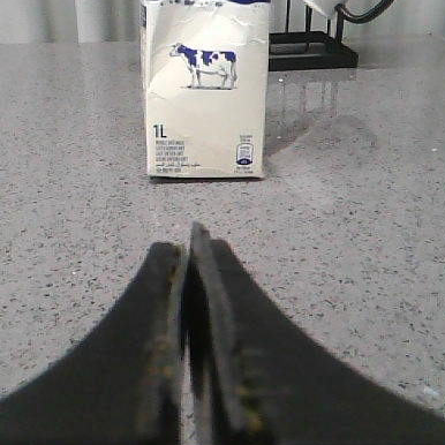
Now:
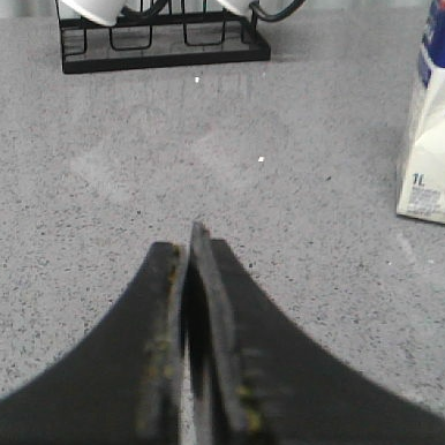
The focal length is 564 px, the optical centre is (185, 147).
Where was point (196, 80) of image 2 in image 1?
[279, 80]
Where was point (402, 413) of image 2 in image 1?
on the gripper
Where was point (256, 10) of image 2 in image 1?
[342, 12]
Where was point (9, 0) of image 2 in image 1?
[97, 26]
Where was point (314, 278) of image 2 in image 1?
[423, 227]
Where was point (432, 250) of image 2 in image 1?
out of view
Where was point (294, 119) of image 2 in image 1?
[387, 108]
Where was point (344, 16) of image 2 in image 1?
[433, 38]
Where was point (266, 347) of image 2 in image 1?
on the gripper
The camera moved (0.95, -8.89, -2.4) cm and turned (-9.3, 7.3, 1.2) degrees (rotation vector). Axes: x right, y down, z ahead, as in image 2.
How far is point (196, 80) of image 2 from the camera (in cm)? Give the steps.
Match in image 1: (279, 80)
Lens distortion: small
Corrected for the turn = (279, 80) rotated by (9.3, -7.3, -1.2) degrees = (206, -15)
Parallax in y = -15 − 80 = -95 px
Pixels from centre = -15 − 147 = -162 px
Depth = (focal length × move down − pixels from centre × move ahead) ÷ parallax = (564 × (-8.89) − (-162) × (-2.4)) ÷ (-95) = (-5013.96 − 388.8) ÷ (-95) = -5402.76 ÷ (-95) = 56.9 cm
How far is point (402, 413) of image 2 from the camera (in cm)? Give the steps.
Match in image 1: it moves with the camera, so can't triangulate
Estimated depth ≈ 6.2 cm
